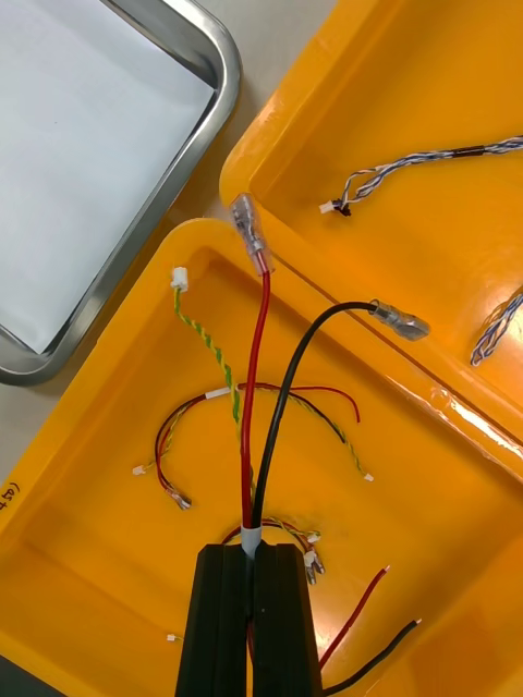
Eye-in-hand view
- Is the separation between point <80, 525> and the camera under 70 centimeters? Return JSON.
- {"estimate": true}
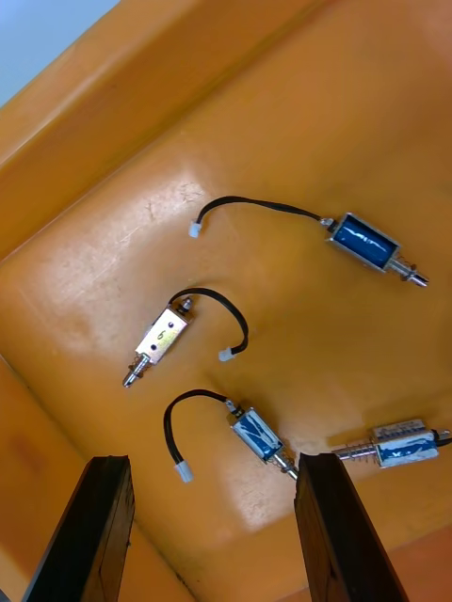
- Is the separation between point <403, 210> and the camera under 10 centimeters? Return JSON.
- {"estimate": false}
